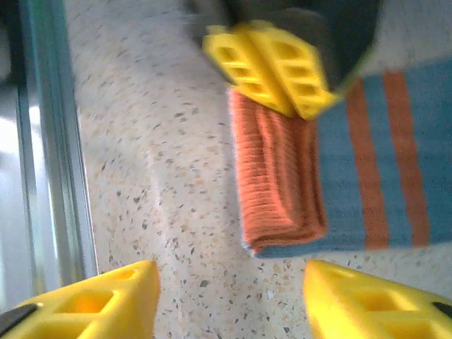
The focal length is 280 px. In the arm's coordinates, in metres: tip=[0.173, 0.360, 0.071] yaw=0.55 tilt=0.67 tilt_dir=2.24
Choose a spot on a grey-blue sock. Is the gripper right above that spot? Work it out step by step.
Grey-blue sock: at (395, 162)
Going straight down, the gripper lands at: (240, 257)
Offset right in the image ≈ 0.080 m
Offset up in the image ≈ 0.048 m
Image right, in the arm's axes = (cos(yaw), sin(yaw)) = (cos(0.55), sin(0.55)) = (0.853, 0.523)
Image up, in the arm's axes = (-sin(yaw), cos(yaw)) = (-0.523, 0.853)
Move = offset right × image right + offset up × image up = 0.080 × (0.853, 0.523) + 0.048 × (-0.523, 0.853) = (0.043, 0.083) m
Goal = tip + move = (0.173, 0.360) + (0.043, 0.083) = (0.216, 0.443) m
Distance to move = √(0.043² + 0.083²) = 0.093 m
Lined up (within 0.02 m)? 0.093 ≥ 0.02, so no
